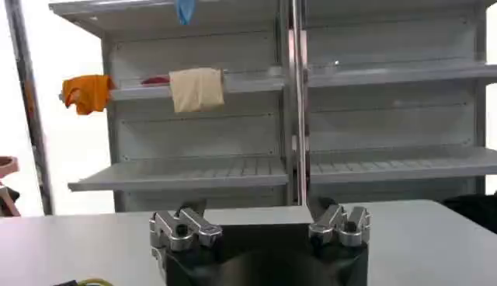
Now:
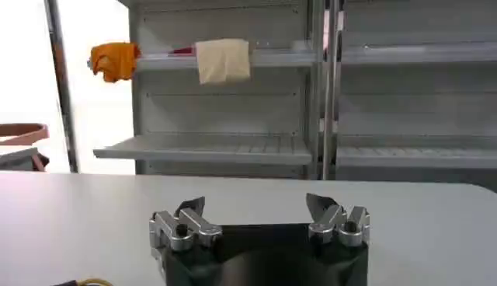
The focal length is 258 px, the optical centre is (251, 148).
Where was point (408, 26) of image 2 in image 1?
[369, 47]
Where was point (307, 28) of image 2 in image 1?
[277, 53]
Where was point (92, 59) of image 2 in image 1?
[63, 92]
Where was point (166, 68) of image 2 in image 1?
[141, 97]
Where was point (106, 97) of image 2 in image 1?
[80, 126]
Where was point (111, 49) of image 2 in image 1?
[83, 82]
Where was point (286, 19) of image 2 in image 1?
[257, 44]
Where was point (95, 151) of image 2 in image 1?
[69, 184]
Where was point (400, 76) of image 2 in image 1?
[366, 93]
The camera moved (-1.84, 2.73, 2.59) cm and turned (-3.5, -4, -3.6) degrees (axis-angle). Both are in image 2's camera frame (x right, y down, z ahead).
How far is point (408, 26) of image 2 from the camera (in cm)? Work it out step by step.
Same point in image 1: (369, 47)
Lens distortion: small
With the camera's turn undone = (369, 47) rotated by (3.5, 4, 3.6) degrees = (402, 33)
Parallax in y = 33 - 26 = 7 px, too small to triangulate
Depth by eye ≈ 119.4 cm
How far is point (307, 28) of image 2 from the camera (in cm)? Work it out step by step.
Same point in image 1: (277, 53)
Lens distortion: small
With the camera's turn undone = (277, 53) rotated by (3.5, 4, 3.6) degrees = (303, 36)
Parallax in y = 36 - 28 = 8 px, too small to triangulate
Depth by eye ≈ 123.3 cm
